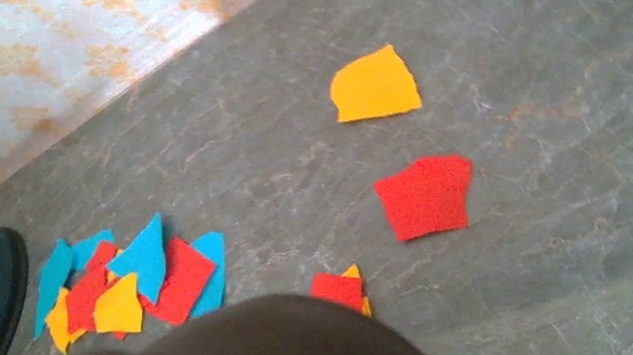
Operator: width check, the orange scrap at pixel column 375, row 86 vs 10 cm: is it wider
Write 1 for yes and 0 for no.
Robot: 0
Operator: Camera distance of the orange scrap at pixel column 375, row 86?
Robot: 35.3 cm
